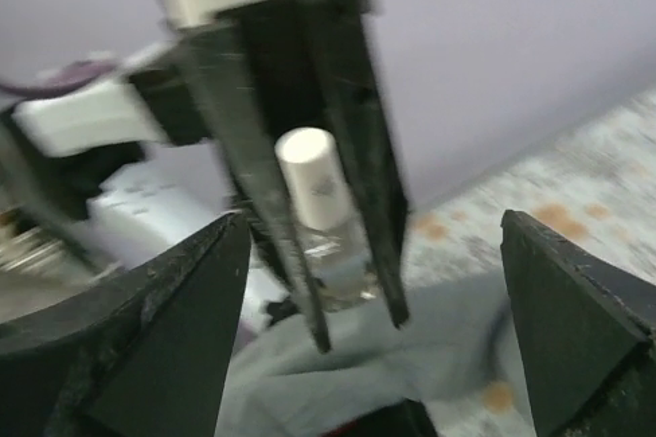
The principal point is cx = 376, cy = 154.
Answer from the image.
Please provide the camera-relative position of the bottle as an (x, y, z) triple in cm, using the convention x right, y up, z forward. (-1.4, -2.6, 18.9)
